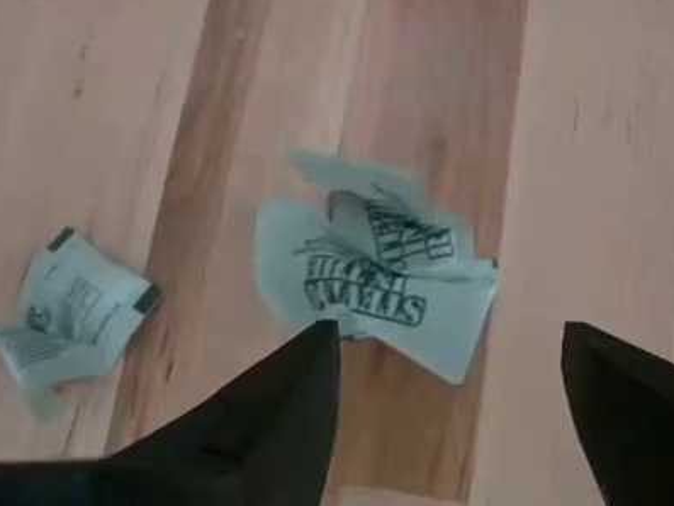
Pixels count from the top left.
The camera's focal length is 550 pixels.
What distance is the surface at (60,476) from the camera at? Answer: 1.5 in.
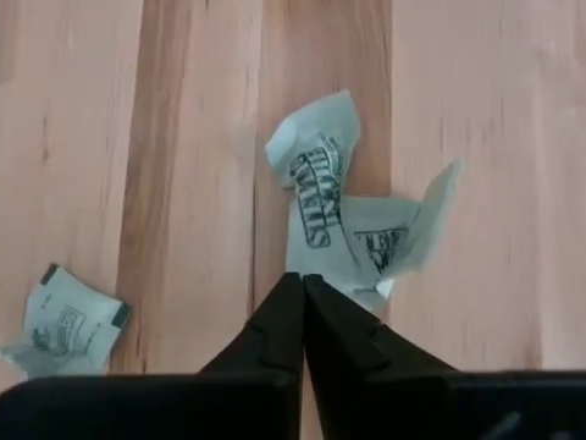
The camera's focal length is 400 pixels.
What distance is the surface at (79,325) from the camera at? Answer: 4.6 in.
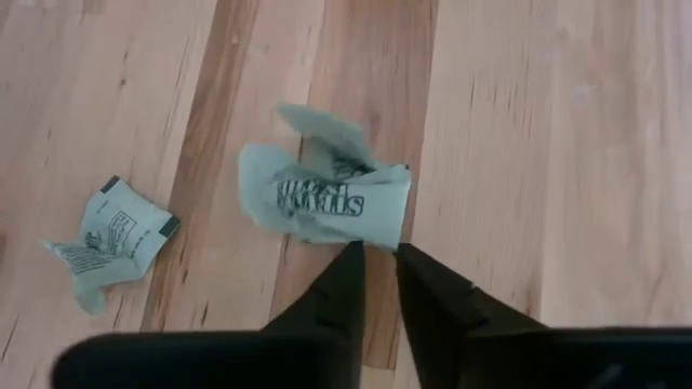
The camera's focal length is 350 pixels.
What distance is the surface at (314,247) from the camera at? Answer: 4.6 in.
